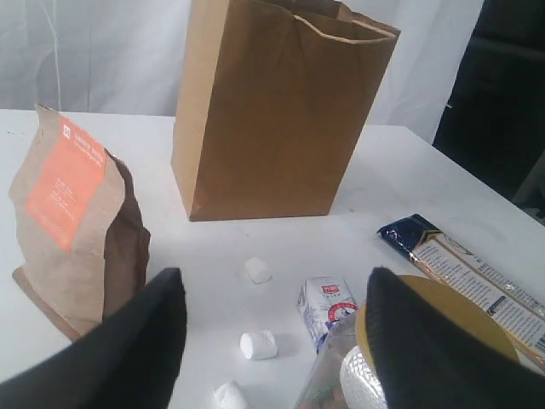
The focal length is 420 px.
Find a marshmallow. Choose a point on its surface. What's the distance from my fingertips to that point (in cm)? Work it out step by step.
Where the fingertips would meet: at (277, 296), depth ≈ 12.0 cm
Marshmallow: at (258, 345), depth ≈ 38.8 cm
Ahead = object depth - fingertip depth = 38.8 - 12.0 = 26.8 cm
Right of the fingertips ≈ -1.4 cm
Down from the fingertips ≈ 11.6 cm
Straight-line distance = √(ahead² + right² + down²) = √(26.8² + (-1.4)² + 11.6²) = 29.2 cm
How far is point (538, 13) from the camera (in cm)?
181.5
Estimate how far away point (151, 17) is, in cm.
76.3
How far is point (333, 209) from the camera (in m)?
0.65
